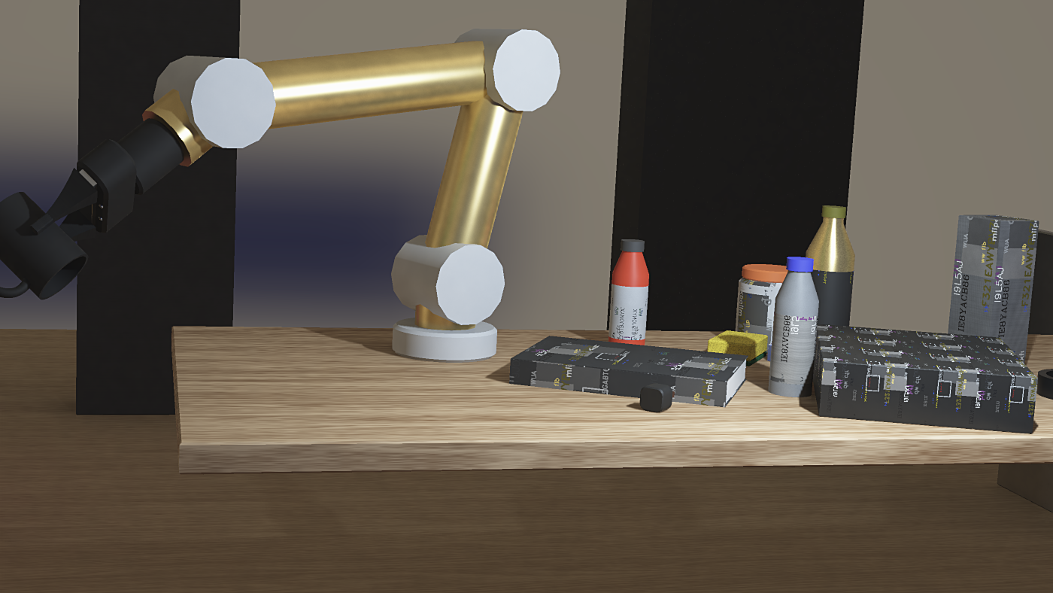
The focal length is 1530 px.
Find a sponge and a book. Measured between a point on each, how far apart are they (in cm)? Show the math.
Sponge: at (740, 345), depth ~ 190.4 cm
Book: at (629, 369), depth ~ 169.0 cm
Difference across the image ~ 15.4 cm
Depth difference = 190.4 - 169.0 = 21.4 cm
Total distance = sqrt(difference across the image**2 + depth difference**2) = sqrt(15.4**2 + 21.4**2) = 26.4 cm
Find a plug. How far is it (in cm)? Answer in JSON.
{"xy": [656, 397], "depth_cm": 161.3}
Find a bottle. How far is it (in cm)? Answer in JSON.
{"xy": [629, 295], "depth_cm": 195.1}
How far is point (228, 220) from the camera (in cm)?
456.3
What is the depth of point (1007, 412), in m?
1.607
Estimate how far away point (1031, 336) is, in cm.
225.2
